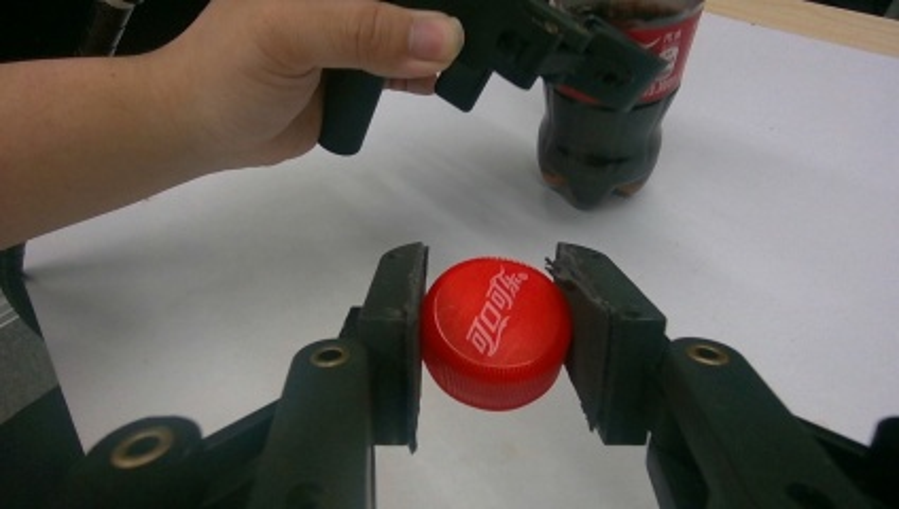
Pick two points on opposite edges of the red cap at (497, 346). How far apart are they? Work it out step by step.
True size ≈ 2.9 cm
Endpoints: (497, 257), (497, 410)
Apparent size = 410 - 257 = 153 px
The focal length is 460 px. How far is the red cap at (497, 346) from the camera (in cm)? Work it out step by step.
Distance = focal length × true size / apparent size = 460 × 2.9 / 153 = 8.7 cm
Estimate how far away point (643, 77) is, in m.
0.172
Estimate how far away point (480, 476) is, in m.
0.181
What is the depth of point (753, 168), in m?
0.260
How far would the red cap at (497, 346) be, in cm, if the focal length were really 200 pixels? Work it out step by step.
Distance = focal length × true size / apparent size = 200 × 2.9 / 153 = 3.8 cm
